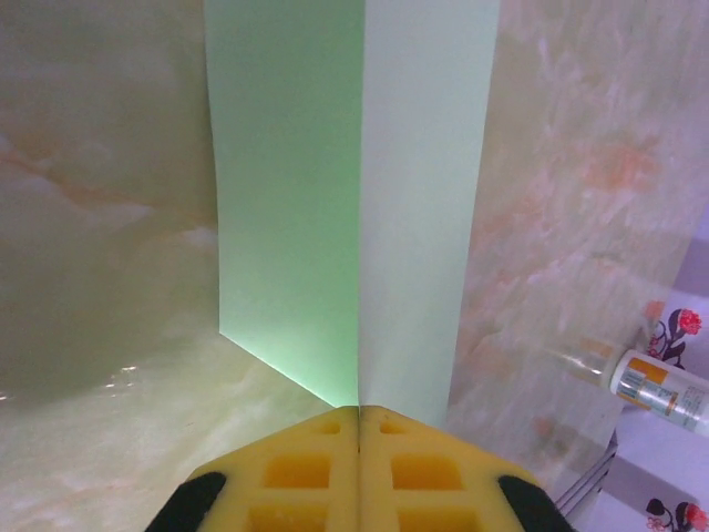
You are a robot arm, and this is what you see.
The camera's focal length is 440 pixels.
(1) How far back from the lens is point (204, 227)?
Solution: 9.6 cm
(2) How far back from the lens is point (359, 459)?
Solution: 6.8 cm
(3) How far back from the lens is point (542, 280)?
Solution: 23.4 cm
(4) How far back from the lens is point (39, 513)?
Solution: 9.2 cm
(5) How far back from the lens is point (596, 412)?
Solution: 44.2 cm
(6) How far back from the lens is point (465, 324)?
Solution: 19.2 cm
